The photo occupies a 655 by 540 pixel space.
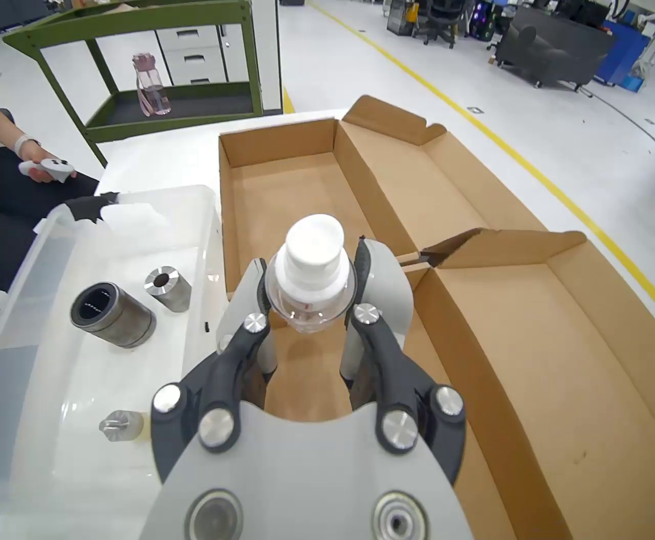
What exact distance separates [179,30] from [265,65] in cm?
51.5

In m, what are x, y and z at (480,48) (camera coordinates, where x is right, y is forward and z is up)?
(2.156, 3.049, 2.863)

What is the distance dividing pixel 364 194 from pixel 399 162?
0.093 meters

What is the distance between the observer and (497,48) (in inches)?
100.92

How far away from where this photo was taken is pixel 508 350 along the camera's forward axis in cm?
21.5

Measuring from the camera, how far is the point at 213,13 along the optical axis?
0.623 meters

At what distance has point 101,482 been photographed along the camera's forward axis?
204mm

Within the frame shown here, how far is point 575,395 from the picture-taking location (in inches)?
8.03

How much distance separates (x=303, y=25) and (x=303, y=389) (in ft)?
15.434

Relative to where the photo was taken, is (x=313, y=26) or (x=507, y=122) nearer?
(x=507, y=122)

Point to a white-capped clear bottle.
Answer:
(313, 251)

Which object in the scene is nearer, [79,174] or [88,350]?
[88,350]

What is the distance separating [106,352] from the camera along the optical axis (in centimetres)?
27.3

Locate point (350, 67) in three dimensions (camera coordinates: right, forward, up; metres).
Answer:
(0.291, 2.394, 1.948)

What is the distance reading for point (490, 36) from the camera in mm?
3191

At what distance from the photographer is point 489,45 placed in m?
3.178

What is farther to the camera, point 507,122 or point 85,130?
point 507,122

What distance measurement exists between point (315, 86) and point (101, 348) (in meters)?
2.463
